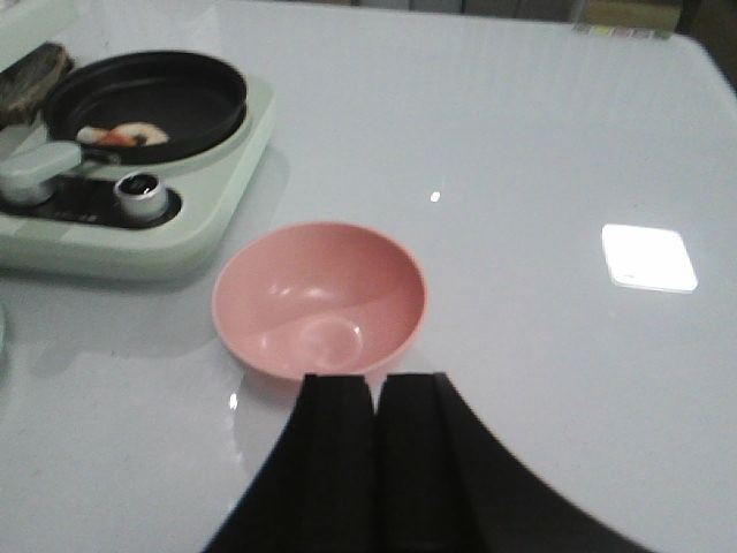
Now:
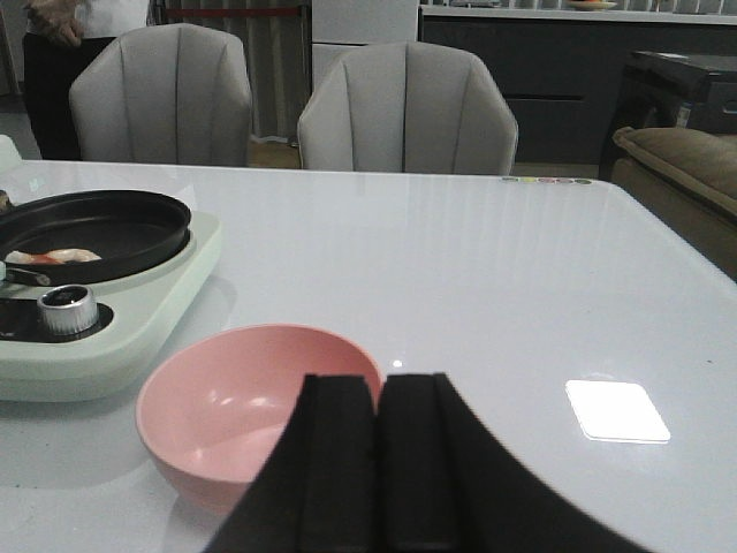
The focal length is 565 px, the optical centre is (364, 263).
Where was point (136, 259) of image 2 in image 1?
[197, 140]
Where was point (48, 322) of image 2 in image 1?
[125, 208]
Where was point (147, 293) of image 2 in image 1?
[210, 178]
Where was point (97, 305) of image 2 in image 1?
[167, 192]
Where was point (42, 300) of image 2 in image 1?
[118, 187]
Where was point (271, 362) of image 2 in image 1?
[326, 258]
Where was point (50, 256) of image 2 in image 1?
[117, 132]
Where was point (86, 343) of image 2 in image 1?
[161, 233]
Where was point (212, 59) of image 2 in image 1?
out of view
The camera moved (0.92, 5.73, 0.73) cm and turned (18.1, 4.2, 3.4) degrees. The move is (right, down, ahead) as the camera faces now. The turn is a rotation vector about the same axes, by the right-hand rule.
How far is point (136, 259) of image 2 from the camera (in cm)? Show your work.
Match in image 1: (197, 140)
Lens distortion: small
With the camera's turn undone = (197, 140) rotated by (-18.1, -4.2, -3.4) degrees = (152, 331)
Disparity in y = 331 - 259 = 72 px
Pixels from centre = 331 - 263 = 68 px
Depth = (focal length * move down - pixels from centre * move ahead) / disparity = (565 * 5.73 - 68 * 0.73) / 72 = (3237.45 - 49.64) / 72 = 3187.81 / 72 = 44.3 cm
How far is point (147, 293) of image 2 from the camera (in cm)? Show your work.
Match in image 1: (210, 178)
Lens distortion: small
With the camera's turn undone = (210, 178) rotated by (-18.1, -4.2, -3.4) degrees = (164, 369)
Disparity in y = 369 - 293 = 76 px
Pixels from centre = 369 - 263 = 106 px
Depth = (focal length * move down - pixels from centre * move ahead) / disparity = (565 * 5.73 - 106 * 0.73) / 76 = (3237.45 - 77.38) / 76 = 3160.07 / 76 = 41.6 cm
